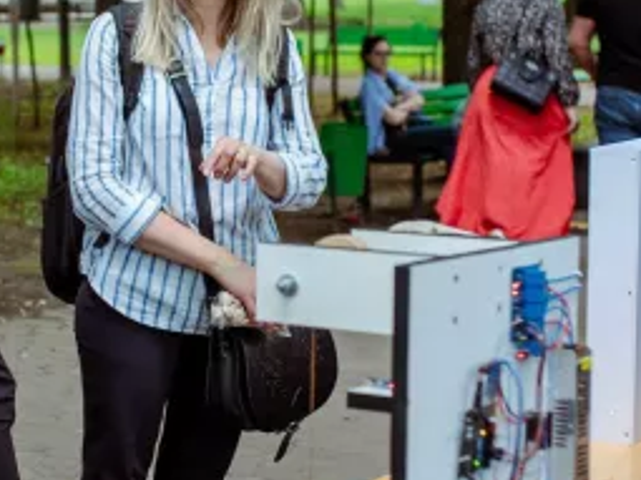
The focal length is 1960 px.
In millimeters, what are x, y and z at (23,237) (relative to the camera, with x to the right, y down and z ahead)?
(-1906, -15, 12525)

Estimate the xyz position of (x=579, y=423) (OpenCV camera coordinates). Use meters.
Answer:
(0.43, 0.31, 3.33)

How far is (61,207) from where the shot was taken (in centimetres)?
429

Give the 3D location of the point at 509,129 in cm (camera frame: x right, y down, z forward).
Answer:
(106, -62, 1108)

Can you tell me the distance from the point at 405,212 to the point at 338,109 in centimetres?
268

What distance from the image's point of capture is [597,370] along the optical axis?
4.11 metres

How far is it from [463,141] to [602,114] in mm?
981

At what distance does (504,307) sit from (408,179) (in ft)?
43.5

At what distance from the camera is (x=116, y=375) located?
4165 millimetres

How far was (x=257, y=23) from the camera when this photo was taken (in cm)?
425

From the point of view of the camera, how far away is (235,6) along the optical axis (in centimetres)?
429

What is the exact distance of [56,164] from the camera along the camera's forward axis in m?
4.31

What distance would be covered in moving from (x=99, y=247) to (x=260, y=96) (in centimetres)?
48

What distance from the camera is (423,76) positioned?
28.2m

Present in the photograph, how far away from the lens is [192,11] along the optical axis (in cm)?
424

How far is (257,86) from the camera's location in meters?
4.26
